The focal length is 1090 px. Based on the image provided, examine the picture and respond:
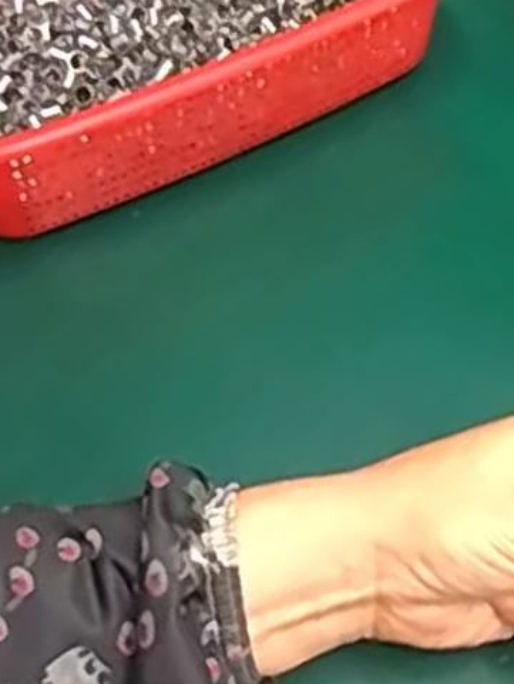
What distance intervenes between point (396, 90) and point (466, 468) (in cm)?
26.5

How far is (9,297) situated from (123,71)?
0.368 ft

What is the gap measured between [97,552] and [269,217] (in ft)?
0.671

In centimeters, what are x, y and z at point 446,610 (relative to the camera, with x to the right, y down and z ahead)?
(5.6, 7.8, 32.8)

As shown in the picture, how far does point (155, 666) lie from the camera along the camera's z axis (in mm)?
305

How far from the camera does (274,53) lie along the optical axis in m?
0.454

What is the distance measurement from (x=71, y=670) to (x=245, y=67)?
0.251 metres

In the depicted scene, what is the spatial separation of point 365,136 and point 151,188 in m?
0.106

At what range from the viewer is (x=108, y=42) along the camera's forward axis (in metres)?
0.483

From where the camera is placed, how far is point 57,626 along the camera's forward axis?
1.046ft

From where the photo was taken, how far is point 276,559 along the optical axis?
0.325m

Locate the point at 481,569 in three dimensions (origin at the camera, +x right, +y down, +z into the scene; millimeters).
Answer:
(63, 63, 309)

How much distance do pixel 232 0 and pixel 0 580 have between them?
328 millimetres

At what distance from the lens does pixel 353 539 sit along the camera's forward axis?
0.321 meters

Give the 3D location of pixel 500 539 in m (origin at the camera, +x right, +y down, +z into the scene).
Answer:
(0.067, 0.054, 0.304)

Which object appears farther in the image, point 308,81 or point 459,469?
point 308,81

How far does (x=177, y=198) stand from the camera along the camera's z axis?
0.497m

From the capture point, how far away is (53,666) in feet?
1.039

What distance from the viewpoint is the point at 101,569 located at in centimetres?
32.3
